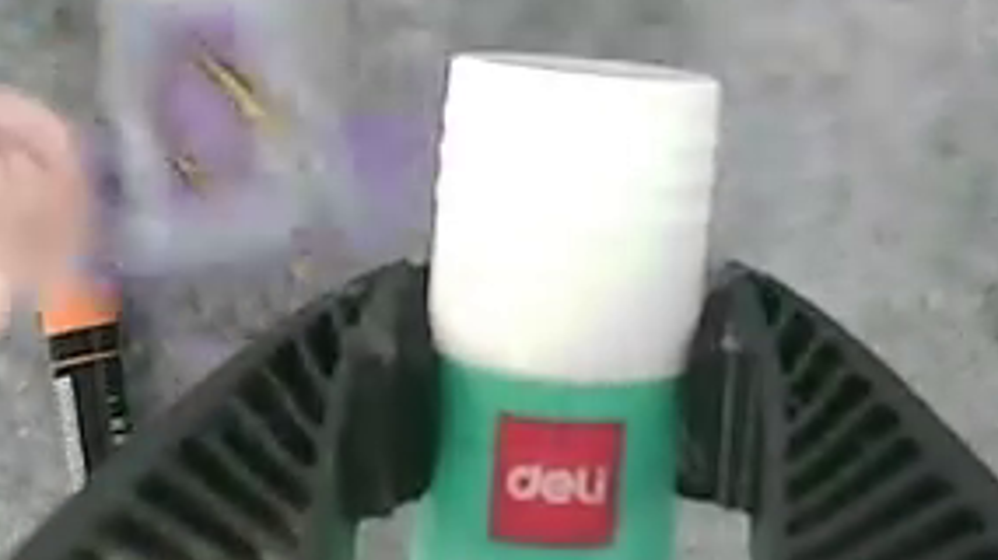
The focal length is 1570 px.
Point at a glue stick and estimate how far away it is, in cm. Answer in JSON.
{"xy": [565, 218], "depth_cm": 12.1}
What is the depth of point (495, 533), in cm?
12.1
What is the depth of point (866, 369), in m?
0.118
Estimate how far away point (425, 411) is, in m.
0.123
